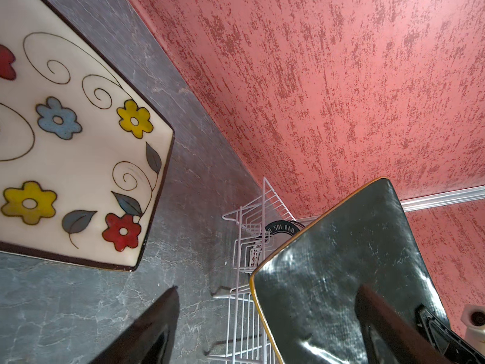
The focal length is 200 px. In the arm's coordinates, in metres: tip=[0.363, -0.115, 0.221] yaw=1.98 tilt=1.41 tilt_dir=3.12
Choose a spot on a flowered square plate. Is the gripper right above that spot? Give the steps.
Flowered square plate: at (76, 140)
Where the gripper would land: (4, 321)
Gap right in the image ≈ -0.034 m (measured in the arm's xy plane; from this camera angle, the point appears right of the landing spot)
Gap up in the image ≈ 0.146 m
Image right, in the arm's axes = (cos(yaw), sin(yaw)) = (cos(1.98), sin(1.98)) = (-0.398, 0.917)
Image up, in the arm's axes = (-sin(yaw), cos(yaw)) = (-0.917, -0.398)
Move = gap right × image right + gap up × image up = -0.034 × (-0.398, 0.917) + 0.146 × (-0.917, -0.398) = (-0.120, -0.089) m
Target = tip + move = (0.363, -0.115) + (-0.120, -0.089) = (0.243, -0.204) m
Distance to move = √((-0.120)² + (-0.089)²) = 0.149 m
Lined up (within 0.02 m)? 0.149 ≥ 0.02, so no
